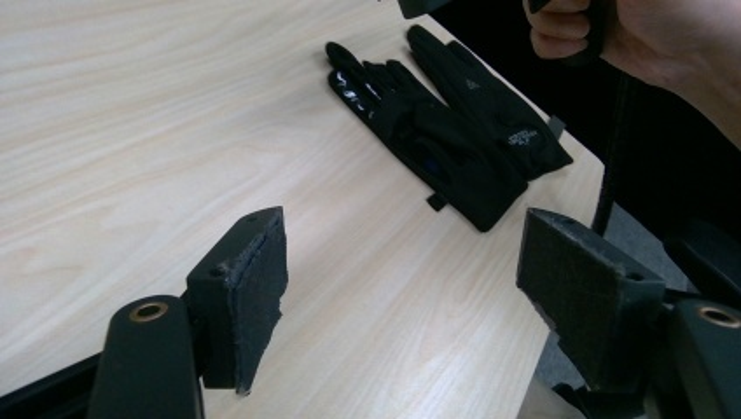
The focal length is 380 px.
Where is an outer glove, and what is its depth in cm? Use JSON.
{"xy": [430, 137], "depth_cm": 33.4}
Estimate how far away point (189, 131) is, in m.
0.255
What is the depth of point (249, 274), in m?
0.075
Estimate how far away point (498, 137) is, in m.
0.371
